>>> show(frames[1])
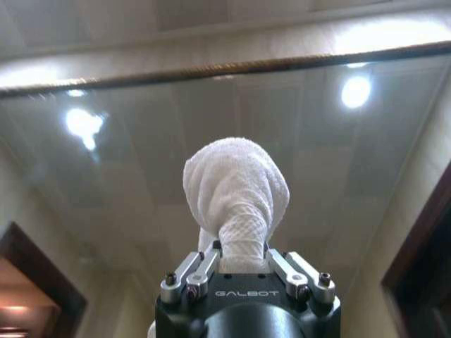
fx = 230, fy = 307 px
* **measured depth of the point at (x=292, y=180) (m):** 1.20
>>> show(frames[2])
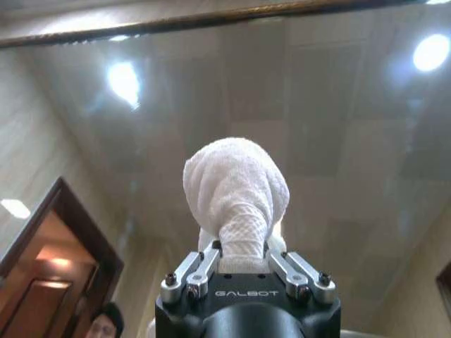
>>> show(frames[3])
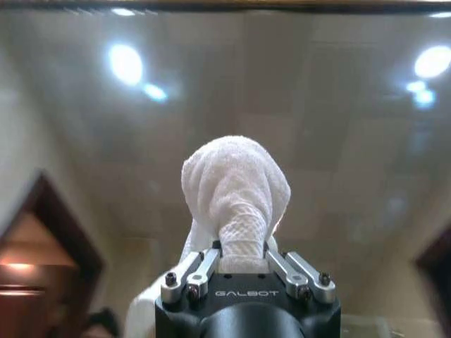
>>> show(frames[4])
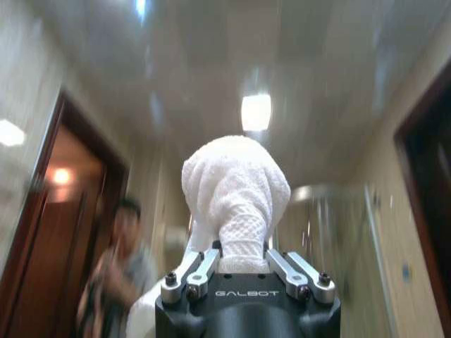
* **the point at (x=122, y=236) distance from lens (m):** 1.27
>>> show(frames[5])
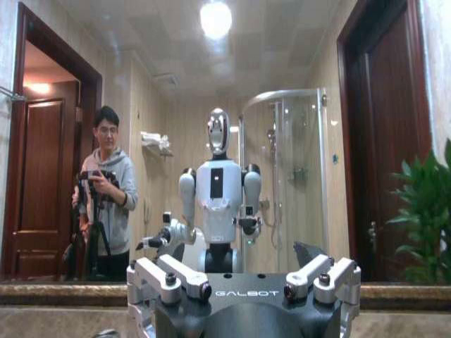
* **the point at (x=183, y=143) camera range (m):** 2.74
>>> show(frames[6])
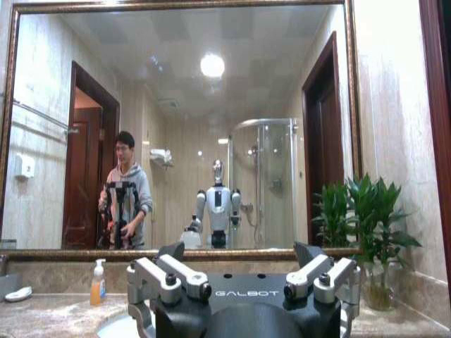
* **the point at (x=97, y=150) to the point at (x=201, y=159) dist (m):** 1.32
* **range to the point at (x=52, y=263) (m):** 1.10
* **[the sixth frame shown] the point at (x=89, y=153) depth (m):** 2.30
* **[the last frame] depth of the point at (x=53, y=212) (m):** 1.57
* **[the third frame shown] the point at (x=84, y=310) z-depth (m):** 1.30
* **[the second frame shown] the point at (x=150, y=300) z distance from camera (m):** 1.52
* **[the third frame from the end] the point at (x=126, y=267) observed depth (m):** 1.25
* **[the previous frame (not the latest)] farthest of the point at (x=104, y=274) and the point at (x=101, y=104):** point at (x=101, y=104)
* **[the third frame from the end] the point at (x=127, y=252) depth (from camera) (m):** 1.27
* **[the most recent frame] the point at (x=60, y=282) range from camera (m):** 1.08
